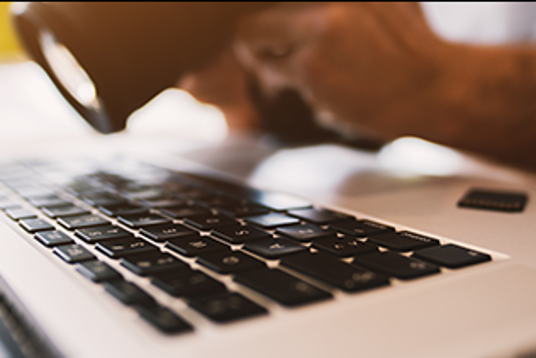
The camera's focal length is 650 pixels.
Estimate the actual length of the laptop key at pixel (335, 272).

3.1 centimeters

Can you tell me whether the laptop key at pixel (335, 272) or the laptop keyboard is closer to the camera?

the laptop key

